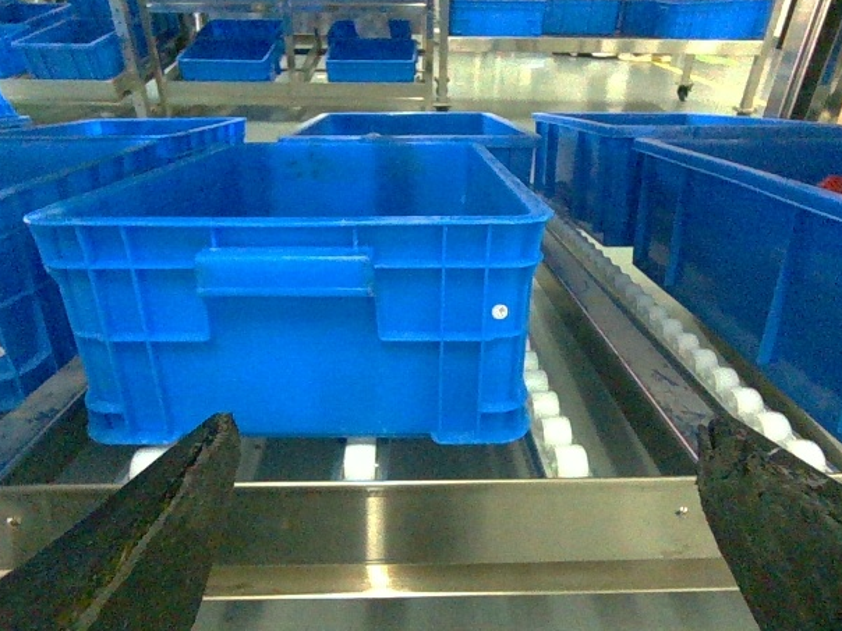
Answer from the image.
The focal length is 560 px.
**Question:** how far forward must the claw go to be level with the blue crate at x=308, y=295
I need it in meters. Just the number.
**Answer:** 0.21

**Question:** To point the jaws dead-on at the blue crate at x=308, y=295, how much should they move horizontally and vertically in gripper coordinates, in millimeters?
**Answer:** left: 71 and down: 88

